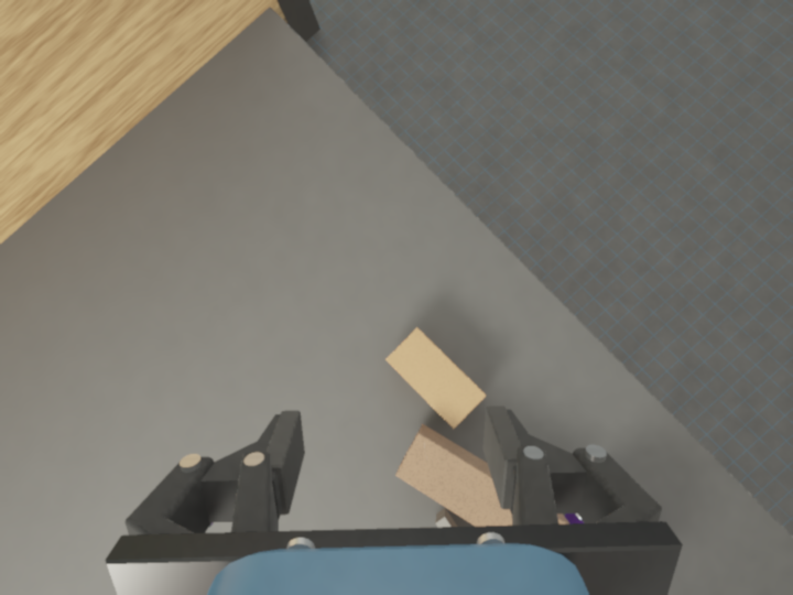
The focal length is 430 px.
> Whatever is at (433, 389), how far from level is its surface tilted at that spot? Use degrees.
0
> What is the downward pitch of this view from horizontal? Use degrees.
79
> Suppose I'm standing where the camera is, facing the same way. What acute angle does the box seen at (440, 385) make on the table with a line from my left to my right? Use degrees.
45
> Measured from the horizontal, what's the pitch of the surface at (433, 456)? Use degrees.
0
